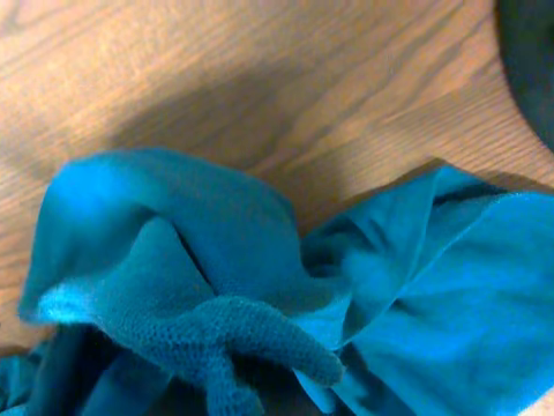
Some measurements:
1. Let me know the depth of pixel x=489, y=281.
roughly 25.3 cm
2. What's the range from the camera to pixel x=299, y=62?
roughly 28.9 cm
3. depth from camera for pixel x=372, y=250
roughly 25.8 cm
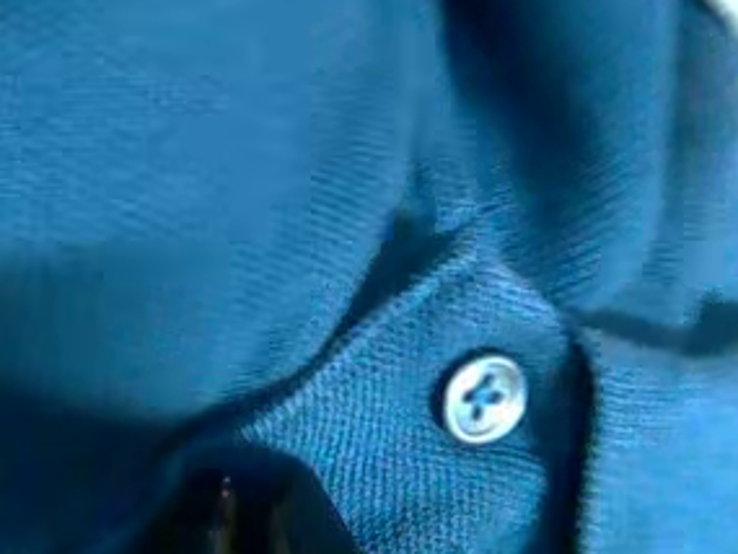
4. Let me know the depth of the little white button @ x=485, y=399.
roughly 10.9 cm
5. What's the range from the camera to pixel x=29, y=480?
roughly 8.3 cm
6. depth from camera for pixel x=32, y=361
roughly 8.0 cm
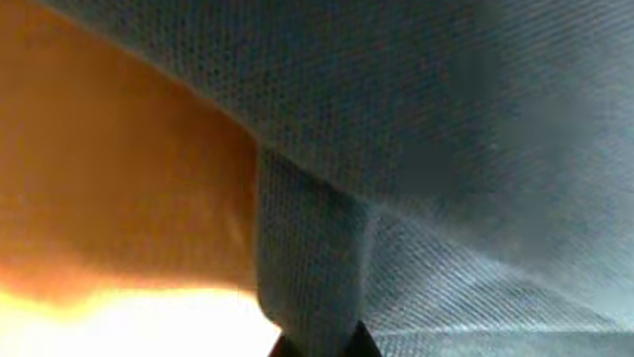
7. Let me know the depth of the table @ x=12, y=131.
roughly 7.7 cm
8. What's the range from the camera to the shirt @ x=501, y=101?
roughly 8.2 cm
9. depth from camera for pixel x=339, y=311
roughly 8.0 cm
